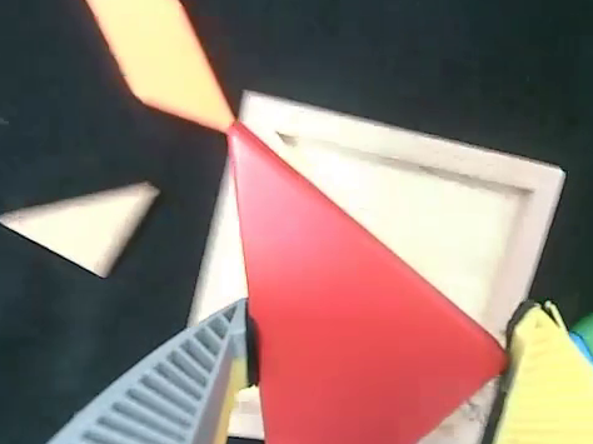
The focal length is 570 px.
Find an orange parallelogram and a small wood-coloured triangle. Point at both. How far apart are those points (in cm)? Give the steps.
Orange parallelogram: at (148, 44), depth ≈ 18.0 cm
Small wood-coloured triangle: at (81, 223), depth ≈ 18.3 cm
Difference across the image ≈ 6.1 cm
Depth difference = 18.3 - 18.0 = 0.3 cm
Total distance = √(difference across the image² + depth difference²) = √(6.1² + 0.3²) = 6.1 cm
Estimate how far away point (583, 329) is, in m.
0.227
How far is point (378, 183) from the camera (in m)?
0.203
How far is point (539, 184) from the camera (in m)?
0.211
